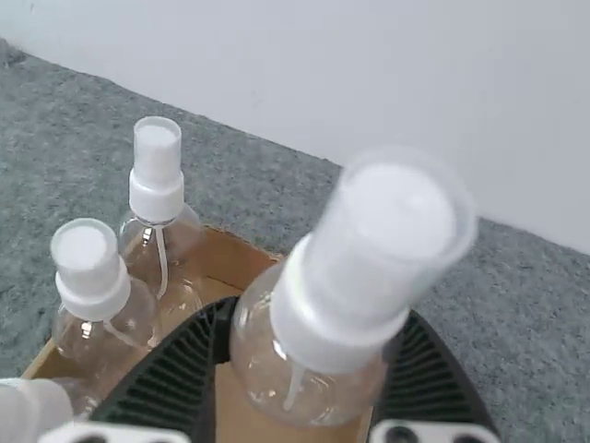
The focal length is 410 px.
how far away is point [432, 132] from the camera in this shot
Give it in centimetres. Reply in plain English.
Point [432, 132] appears at a camera distance of 41.7 centimetres.
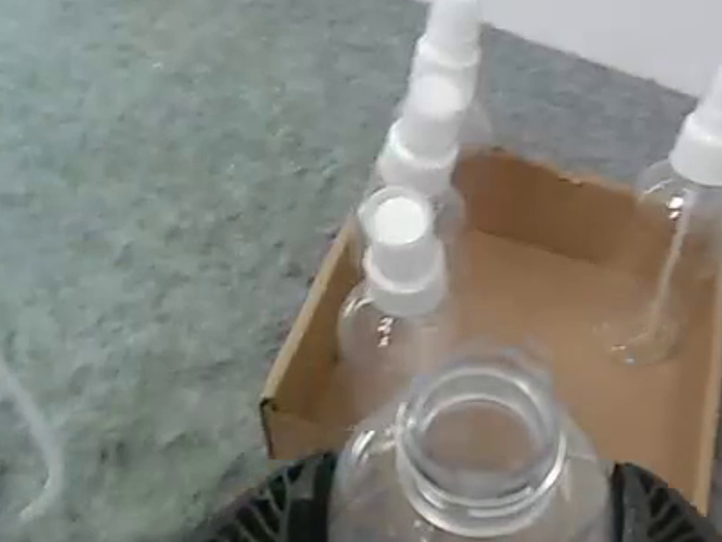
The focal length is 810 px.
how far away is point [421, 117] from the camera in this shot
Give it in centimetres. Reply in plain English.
Point [421, 117] appears at a camera distance of 27.1 centimetres.
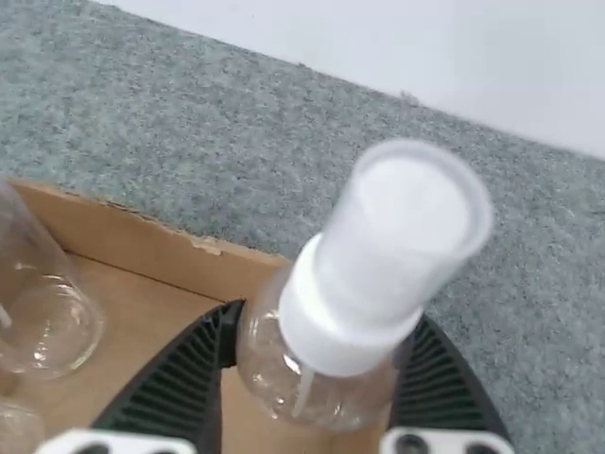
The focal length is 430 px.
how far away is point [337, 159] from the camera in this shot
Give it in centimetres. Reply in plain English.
Point [337, 159] appears at a camera distance of 31.7 centimetres.
